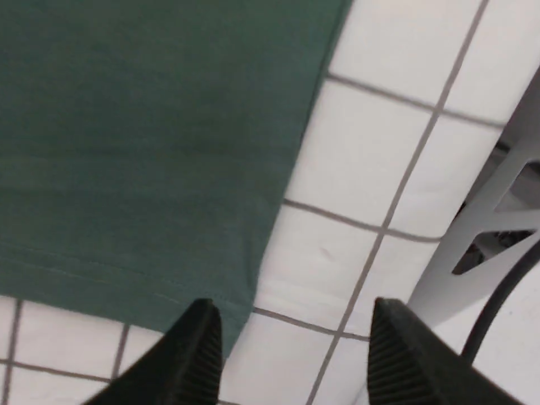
A string stretched from the point at (252,326) to the point at (284,215) would measure 4.8cm.
The point at (273,367) is at a depth of 20.3cm.
Seen from the camera, the point at (161,59) lies at a depth of 16.1cm.
The point at (284,215) has a depth from the camera of 18.0cm.
